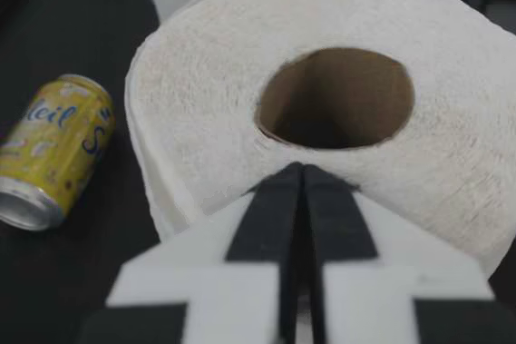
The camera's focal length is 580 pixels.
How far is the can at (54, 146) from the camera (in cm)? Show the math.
Actual size ≈ 12.1 cm
Edges: (7, 222), (95, 81)
Apparent size = √((95 - 7)² + (222 - 81)²) = 166 px
Depth = focal length × actual size / apparent size = 580 × 12.1 / 166 = 42.3 cm
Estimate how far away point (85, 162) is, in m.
0.416
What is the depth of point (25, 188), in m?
0.377
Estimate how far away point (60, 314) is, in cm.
38.9
